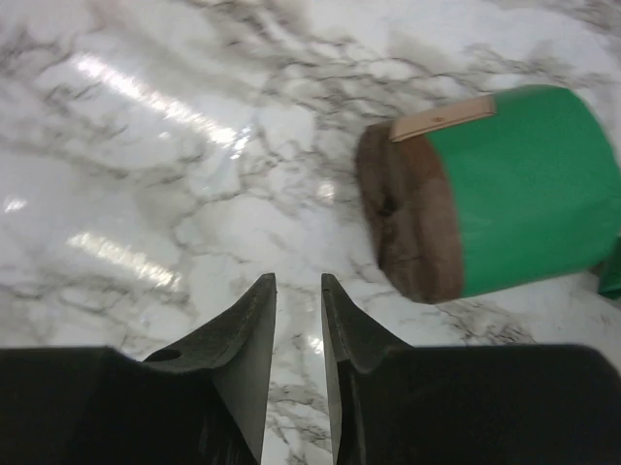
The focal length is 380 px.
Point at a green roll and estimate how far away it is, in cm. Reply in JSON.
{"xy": [524, 184], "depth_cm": 18.8}
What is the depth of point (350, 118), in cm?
27.4
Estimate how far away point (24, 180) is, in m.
0.245
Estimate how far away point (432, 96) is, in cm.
28.2
